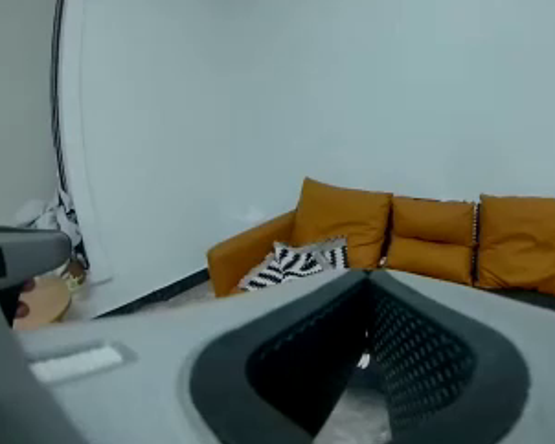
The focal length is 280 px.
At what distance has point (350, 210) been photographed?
129.4 cm

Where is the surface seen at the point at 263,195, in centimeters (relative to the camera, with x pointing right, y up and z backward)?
(-9.6, 17.7, -196.5)

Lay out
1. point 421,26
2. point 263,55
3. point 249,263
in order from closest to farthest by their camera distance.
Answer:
point 421,26 → point 249,263 → point 263,55

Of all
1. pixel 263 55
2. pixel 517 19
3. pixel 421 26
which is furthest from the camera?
pixel 263 55

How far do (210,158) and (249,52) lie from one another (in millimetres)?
766

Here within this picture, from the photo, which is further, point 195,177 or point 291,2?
point 195,177

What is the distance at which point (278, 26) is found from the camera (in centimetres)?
144.8

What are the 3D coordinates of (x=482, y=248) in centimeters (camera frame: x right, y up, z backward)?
(78.6, -15.7, -94.1)

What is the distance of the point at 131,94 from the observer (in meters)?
1.491

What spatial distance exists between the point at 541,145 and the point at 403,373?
4.045ft

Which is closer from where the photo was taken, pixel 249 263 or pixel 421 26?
pixel 421 26

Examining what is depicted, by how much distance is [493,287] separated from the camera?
0.862 m

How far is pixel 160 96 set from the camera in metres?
1.610

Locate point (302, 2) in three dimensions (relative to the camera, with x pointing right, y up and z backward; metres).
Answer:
(0.065, 1.230, -1.284)

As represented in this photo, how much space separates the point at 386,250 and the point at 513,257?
56.7cm

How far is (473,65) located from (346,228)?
94.4 cm

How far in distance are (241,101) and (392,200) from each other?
1245mm

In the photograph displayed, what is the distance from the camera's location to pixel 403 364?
93mm

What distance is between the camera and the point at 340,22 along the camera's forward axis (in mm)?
1175

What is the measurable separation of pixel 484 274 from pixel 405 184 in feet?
1.836

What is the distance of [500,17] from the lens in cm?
66.5

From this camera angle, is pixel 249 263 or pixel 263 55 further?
pixel 263 55

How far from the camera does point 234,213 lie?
2196 millimetres
